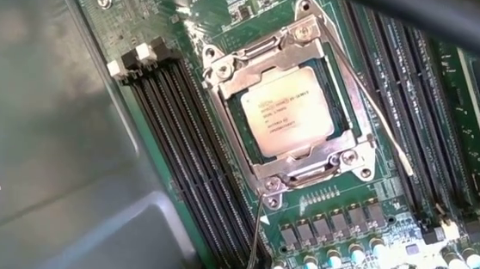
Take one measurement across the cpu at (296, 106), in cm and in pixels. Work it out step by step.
True span ≈ 4.3 cm
Edge pixels: (248, 124), (324, 96)
Span in the image = sqrt((324 - 248)^2 + (124 - 96)^2) = 81 px
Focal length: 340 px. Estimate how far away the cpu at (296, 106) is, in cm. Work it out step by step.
Distance = focal length * true span / span in the image = 340 * 4.3 / 81 = 18.0 cm
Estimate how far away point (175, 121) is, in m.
0.205
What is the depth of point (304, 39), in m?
0.171
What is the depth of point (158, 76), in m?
0.196
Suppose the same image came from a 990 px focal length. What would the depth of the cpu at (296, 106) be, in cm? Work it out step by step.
Distance = focal length * true span / span in the image = 990 * 4.3 / 81 = 52.6 cm
